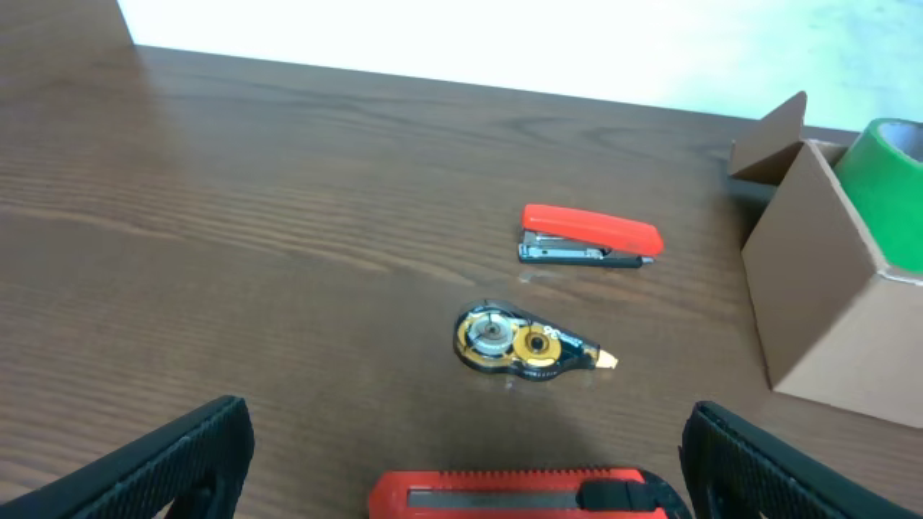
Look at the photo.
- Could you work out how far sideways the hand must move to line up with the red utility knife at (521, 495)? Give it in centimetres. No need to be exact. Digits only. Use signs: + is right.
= +3
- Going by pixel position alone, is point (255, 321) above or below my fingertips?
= above
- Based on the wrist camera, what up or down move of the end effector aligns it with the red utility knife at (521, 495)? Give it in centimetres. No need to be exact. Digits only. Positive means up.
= -12
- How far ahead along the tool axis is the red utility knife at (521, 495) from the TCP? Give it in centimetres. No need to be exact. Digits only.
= 7
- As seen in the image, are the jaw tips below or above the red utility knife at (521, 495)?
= above
